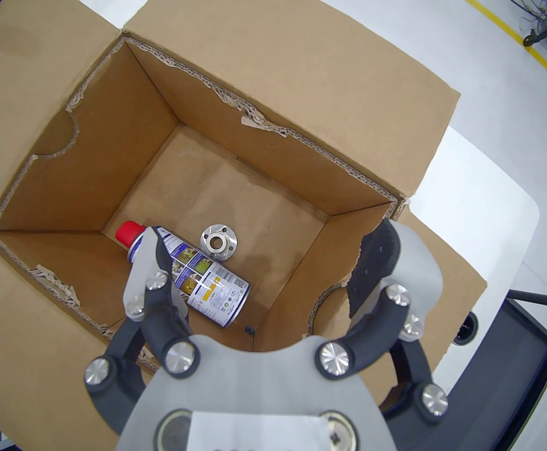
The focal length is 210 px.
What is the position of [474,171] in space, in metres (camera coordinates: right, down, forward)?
(0.384, -0.083, 0.356)

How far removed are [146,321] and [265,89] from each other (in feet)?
0.60

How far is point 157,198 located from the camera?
0.32m

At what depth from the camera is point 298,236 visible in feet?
1.05

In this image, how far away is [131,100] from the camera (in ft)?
0.74

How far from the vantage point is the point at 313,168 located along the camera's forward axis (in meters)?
0.21

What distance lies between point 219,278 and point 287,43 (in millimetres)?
261

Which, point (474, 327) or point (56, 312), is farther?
point (474, 327)

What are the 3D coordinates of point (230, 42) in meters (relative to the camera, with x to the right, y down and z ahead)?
(-0.035, -0.156, 0.175)

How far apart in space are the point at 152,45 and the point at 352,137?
200 mm

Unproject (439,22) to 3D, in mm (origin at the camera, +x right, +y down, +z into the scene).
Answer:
(400, -455, 419)

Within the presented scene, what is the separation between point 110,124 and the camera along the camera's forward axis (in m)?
0.22

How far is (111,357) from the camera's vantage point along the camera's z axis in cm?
6.5

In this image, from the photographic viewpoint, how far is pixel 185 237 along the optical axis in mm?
313

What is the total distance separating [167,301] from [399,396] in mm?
90

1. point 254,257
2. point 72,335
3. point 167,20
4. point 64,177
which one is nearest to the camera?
point 72,335

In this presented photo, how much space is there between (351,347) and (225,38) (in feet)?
0.79

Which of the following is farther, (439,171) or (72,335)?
(439,171)

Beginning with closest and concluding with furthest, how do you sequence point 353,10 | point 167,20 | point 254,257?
point 167,20 < point 254,257 < point 353,10

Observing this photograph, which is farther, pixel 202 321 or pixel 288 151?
pixel 202 321

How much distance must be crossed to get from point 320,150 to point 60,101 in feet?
0.79

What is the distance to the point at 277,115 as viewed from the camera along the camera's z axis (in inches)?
6.82

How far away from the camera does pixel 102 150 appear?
0.23 m
